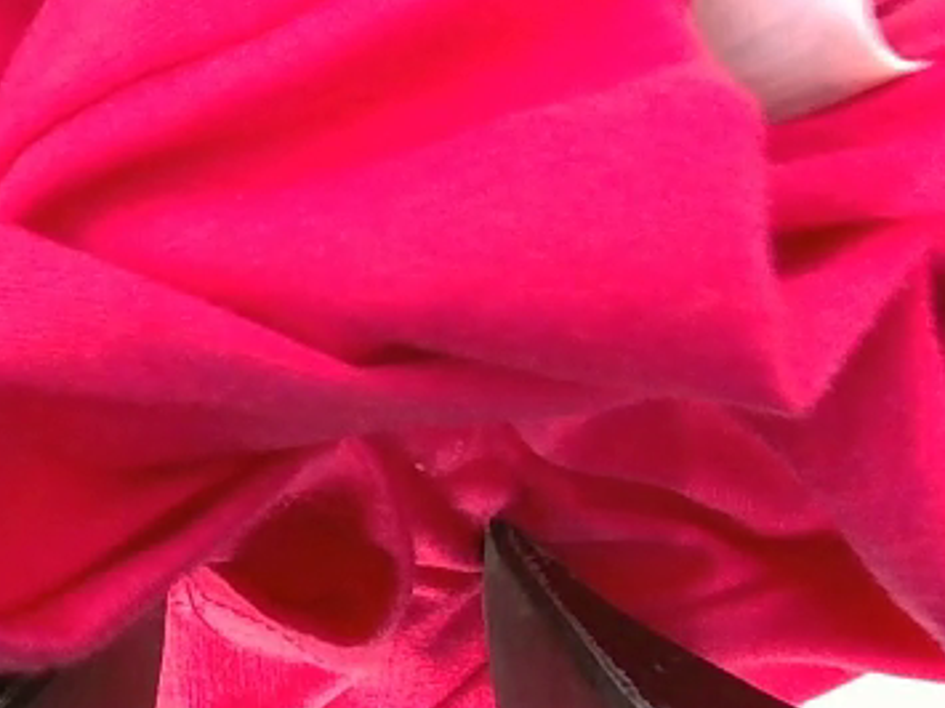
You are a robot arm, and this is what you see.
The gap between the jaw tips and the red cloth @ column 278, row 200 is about 7 centimetres.
